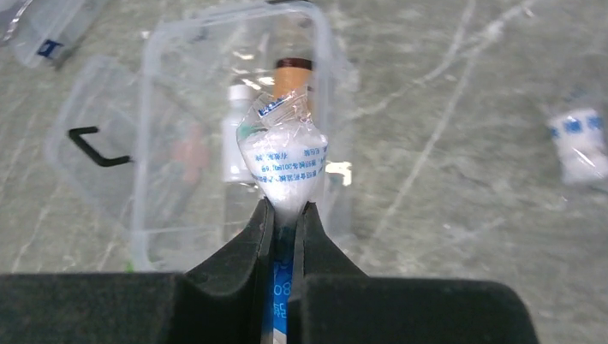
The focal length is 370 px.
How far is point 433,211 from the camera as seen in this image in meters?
0.34

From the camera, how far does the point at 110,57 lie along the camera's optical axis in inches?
19.65

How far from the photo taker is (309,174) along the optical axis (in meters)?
0.13

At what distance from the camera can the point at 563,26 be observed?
311mm

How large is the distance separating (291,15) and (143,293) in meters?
0.28

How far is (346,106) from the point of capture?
375mm

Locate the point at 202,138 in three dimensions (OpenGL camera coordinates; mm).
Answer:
(-119, 40, -436)

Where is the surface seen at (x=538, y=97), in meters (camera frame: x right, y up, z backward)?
(0.201, 0.064, -0.315)

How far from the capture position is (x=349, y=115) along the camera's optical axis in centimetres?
37.4

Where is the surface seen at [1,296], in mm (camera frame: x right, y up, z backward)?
(-26, -11, -32)

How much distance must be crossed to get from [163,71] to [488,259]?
1.059 ft

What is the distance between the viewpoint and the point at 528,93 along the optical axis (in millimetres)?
317

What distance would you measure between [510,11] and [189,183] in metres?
0.37

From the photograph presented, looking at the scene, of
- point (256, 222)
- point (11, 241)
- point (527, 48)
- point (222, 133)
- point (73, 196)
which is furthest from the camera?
point (11, 241)

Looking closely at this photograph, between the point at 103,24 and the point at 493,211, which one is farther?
the point at 103,24

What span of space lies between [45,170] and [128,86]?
0.606 ft

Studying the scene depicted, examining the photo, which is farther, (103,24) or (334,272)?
(103,24)

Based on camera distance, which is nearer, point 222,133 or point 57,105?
point 222,133

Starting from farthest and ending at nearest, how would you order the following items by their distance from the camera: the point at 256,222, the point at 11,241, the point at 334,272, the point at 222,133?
the point at 11,241
the point at 222,133
the point at 256,222
the point at 334,272

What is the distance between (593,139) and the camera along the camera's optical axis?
273 millimetres

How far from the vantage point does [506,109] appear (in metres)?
0.32

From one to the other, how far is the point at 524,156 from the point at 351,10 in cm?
21.7

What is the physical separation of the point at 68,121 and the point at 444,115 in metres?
0.50
